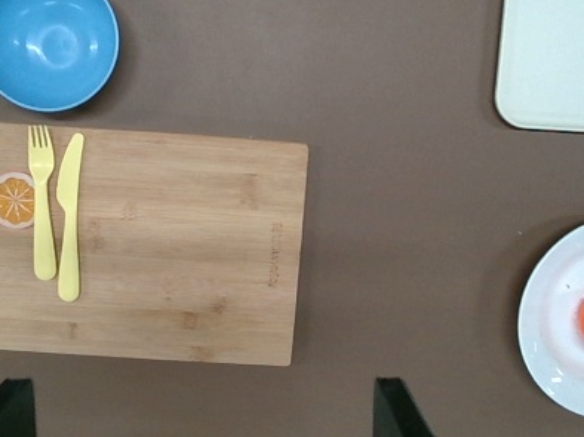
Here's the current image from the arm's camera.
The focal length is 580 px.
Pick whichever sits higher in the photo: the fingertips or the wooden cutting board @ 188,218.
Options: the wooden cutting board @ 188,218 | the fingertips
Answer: the wooden cutting board @ 188,218
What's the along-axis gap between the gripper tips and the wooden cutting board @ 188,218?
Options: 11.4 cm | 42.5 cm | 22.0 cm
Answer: 42.5 cm
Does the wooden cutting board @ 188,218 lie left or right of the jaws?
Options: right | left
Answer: left
